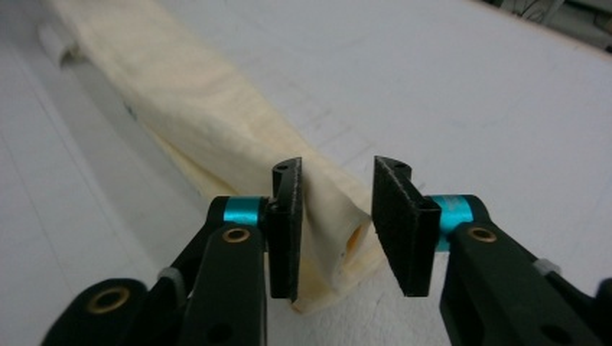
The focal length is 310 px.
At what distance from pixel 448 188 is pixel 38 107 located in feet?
0.84

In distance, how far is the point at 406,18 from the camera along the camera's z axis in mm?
317

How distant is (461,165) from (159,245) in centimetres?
17.4

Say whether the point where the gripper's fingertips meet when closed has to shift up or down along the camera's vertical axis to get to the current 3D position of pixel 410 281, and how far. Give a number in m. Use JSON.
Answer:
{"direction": "down", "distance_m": 0.020}

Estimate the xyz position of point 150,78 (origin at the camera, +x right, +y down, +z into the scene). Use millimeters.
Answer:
(-92, -56, 186)

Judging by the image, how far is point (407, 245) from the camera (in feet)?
0.25

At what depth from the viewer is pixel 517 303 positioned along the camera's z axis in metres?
0.05

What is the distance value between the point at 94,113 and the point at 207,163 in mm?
98

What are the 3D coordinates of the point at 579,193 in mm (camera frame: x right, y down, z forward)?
(162, 13, 184)

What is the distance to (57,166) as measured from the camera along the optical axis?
0.17 metres

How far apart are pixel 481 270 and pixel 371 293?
8.7 centimetres

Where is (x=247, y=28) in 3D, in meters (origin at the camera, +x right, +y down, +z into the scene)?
(-0.052, -0.130, 0.281)

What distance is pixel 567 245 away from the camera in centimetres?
16.1

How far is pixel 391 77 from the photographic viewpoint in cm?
24.8

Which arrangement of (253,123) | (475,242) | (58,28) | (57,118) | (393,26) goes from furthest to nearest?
(393,26) → (58,28) → (57,118) → (253,123) → (475,242)

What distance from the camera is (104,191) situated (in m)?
0.16

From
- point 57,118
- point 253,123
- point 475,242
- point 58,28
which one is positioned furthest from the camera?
point 58,28

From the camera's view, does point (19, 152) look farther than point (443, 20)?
No

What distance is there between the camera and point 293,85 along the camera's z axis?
0.758 ft

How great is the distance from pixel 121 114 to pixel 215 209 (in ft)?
0.52

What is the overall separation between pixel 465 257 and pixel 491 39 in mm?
315

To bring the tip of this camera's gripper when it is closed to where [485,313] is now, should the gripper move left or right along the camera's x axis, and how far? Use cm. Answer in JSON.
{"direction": "right", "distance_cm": 2.3}

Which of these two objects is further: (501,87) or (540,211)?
(501,87)

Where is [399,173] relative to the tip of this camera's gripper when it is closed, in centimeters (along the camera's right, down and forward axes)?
(1.8, -0.6, -2.3)

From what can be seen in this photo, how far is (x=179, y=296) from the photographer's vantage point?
0.06 meters

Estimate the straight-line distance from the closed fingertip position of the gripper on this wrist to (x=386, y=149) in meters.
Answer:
0.10

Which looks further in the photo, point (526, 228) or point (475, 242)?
point (526, 228)
